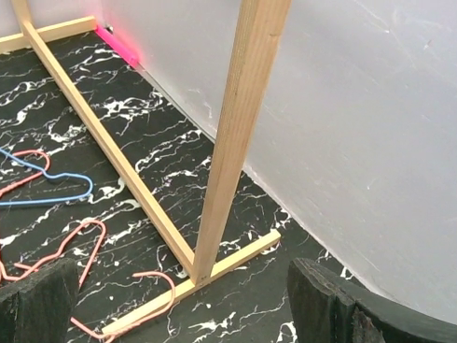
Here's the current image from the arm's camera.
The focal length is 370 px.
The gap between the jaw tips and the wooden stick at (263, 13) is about 0.129 m.
